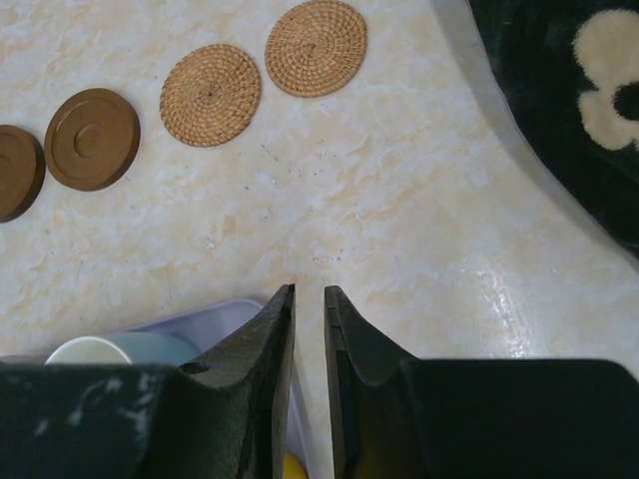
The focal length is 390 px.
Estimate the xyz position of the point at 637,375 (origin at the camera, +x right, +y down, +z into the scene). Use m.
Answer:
(0.225, 0.094, 0.273)

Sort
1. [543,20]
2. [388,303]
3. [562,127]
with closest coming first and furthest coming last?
[543,20] → [562,127] → [388,303]

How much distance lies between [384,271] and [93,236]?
29.2cm

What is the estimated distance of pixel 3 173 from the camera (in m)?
0.421

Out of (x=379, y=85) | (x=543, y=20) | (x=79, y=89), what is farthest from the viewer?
(x=79, y=89)

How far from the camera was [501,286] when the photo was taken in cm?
30.1

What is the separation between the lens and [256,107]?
1.221ft

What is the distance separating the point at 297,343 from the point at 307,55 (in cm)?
26.3

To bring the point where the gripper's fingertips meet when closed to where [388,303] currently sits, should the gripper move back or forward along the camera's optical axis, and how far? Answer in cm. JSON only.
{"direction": "forward", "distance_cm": 16.9}

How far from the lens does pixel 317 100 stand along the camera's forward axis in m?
0.360

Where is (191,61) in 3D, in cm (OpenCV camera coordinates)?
(-12.9, -18.3, 39.3)

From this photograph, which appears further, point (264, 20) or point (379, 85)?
point (264, 20)

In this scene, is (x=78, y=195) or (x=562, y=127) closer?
(x=562, y=127)

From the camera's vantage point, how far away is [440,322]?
0.307 meters

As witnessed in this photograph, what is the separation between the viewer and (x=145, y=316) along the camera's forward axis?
1.201 feet

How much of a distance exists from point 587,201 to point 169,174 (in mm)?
355

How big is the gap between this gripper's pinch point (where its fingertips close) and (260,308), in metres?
0.200

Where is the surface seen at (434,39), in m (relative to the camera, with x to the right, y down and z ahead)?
(0.102, -0.180, 0.343)

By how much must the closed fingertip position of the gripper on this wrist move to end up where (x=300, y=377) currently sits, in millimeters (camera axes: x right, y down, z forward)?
(-12, 92, 176)

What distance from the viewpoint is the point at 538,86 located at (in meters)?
0.254

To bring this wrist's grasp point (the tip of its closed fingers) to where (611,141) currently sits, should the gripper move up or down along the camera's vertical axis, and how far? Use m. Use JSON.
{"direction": "up", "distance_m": 0.079}

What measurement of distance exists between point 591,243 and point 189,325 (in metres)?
0.336

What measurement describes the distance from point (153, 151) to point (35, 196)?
0.476 ft

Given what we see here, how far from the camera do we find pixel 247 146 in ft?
1.210

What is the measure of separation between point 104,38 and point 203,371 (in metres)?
0.486

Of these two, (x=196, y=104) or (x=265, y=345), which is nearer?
(x=265, y=345)

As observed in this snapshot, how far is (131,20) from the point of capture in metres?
0.423
